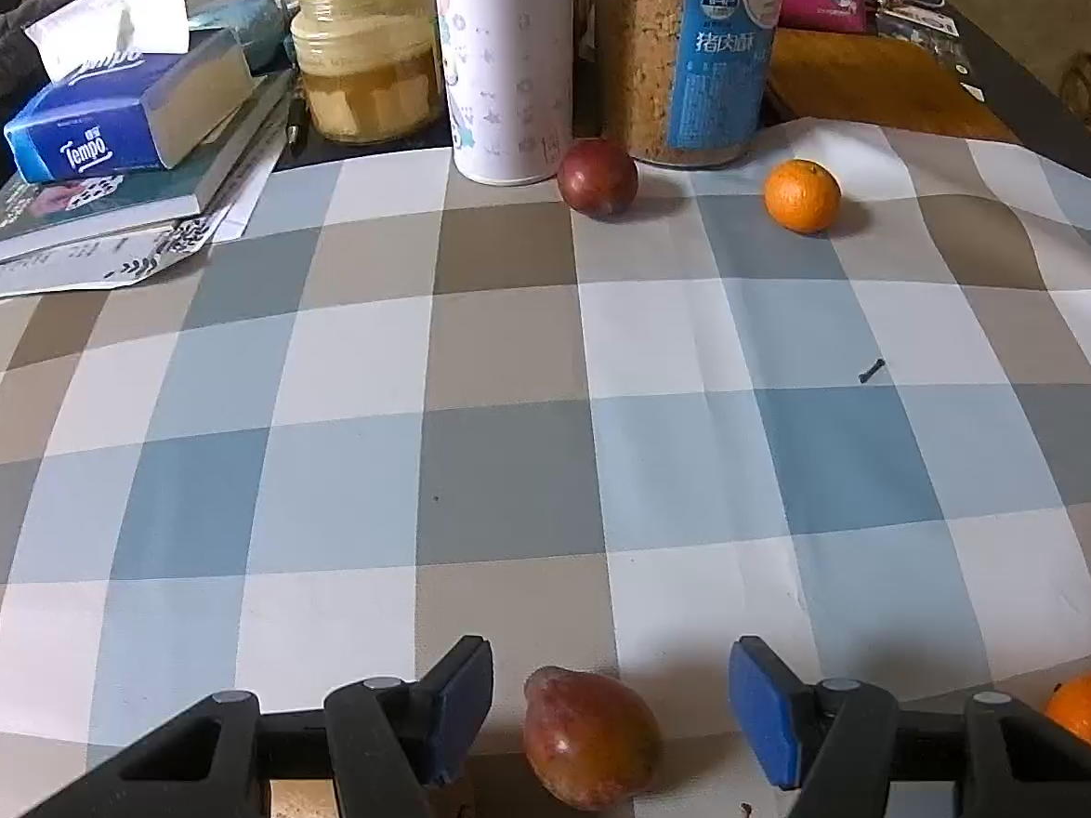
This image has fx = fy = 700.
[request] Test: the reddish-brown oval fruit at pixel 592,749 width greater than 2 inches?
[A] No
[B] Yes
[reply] [A]
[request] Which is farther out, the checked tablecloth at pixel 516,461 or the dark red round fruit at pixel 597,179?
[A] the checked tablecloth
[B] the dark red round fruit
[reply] [B]
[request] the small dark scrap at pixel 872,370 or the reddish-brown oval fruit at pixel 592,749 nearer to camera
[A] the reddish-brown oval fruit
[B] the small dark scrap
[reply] [A]
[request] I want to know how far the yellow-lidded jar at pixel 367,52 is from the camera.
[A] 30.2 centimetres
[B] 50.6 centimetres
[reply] [A]
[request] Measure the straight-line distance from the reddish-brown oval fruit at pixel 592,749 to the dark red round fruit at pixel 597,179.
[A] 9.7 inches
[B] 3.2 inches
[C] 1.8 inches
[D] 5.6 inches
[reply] [A]
